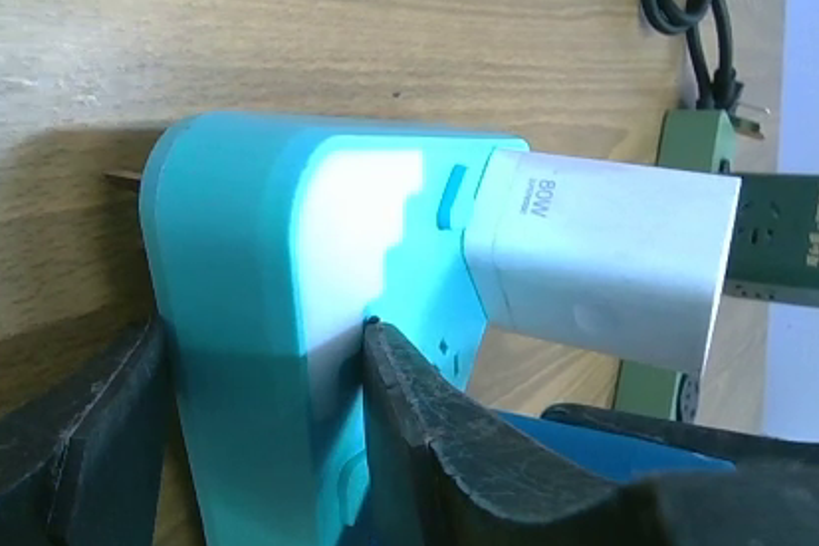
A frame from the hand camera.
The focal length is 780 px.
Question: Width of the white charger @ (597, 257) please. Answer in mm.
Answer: 53

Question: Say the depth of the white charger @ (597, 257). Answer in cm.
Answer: 16.5

